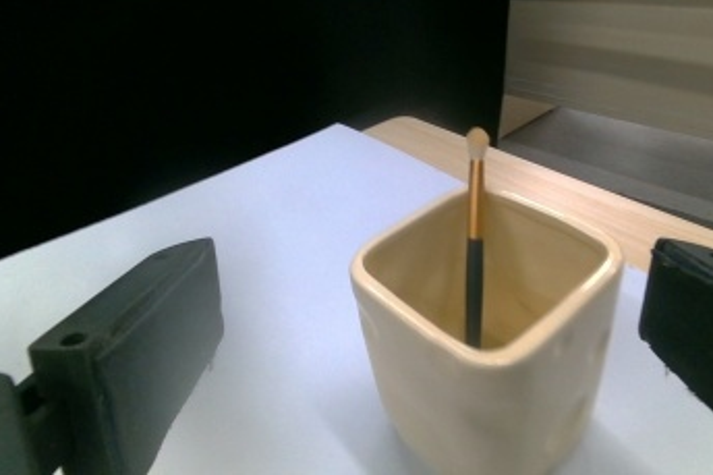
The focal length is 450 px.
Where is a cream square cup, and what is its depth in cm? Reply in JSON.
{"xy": [488, 407], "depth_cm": 14.3}
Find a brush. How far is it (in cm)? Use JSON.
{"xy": [475, 137], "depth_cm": 19.8}
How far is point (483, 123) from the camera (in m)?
1.295
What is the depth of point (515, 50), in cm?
152.8
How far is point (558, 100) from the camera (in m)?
1.490
